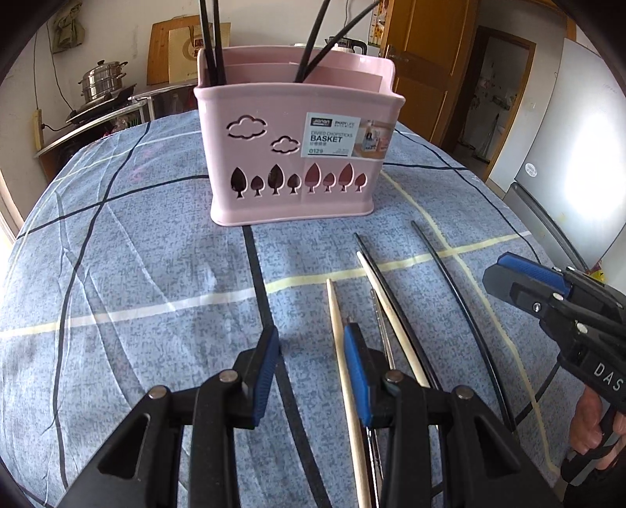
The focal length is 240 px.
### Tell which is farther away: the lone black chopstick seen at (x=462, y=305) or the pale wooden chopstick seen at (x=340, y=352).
The lone black chopstick

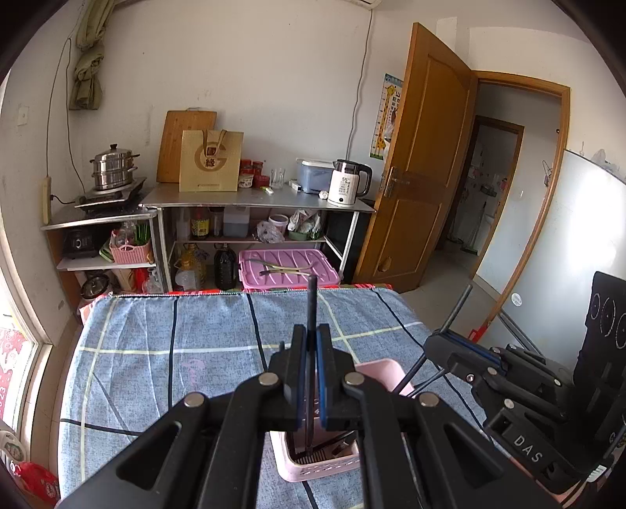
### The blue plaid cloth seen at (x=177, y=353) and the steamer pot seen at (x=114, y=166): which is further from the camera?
The steamer pot

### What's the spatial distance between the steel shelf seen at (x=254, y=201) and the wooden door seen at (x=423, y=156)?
102.3 centimeters

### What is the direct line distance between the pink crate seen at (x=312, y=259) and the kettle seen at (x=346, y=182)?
52.8 centimeters

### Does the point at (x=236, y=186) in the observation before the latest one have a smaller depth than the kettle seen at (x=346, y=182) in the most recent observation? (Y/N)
Y

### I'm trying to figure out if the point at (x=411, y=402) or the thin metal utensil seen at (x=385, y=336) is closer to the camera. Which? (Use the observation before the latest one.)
The point at (x=411, y=402)

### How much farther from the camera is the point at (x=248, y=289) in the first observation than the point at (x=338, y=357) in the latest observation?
5.3 centimeters

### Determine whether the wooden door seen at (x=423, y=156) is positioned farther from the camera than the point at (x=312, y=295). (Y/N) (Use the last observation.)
Y

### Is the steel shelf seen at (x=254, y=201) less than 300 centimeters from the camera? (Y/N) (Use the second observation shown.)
Y

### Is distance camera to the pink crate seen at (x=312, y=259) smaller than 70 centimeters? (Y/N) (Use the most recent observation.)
N

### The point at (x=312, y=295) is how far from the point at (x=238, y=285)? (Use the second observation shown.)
148.0 centimeters

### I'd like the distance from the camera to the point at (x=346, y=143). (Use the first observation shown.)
15.4 centimeters

